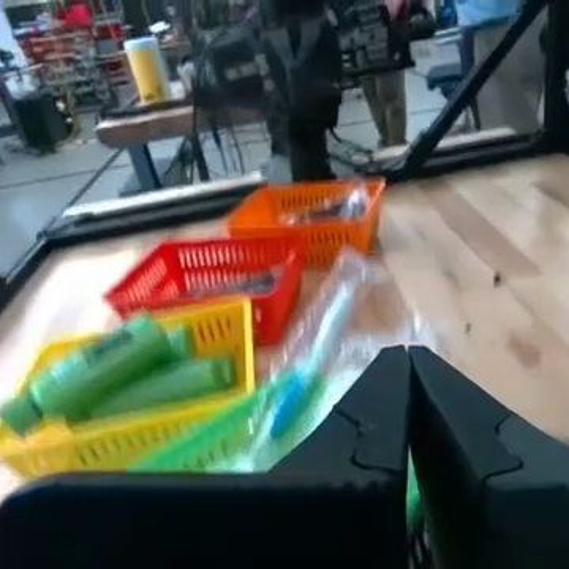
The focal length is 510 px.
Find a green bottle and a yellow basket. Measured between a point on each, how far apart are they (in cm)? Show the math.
Green bottle: pixel (138, 348), depth ~ 32.8 cm
Yellow basket: pixel (98, 444), depth ~ 30.0 cm
Offset across the image ~ 5.5 cm
Depth offset = 32.8 - 30.0 = 2.8 cm
Distance = sqrt(offset across the image**2 + depth offset**2) = sqrt(5.5**2 + 2.8**2) = 6.2 cm
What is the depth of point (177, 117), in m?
1.70
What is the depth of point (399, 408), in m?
0.08
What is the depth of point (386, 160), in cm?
77.0
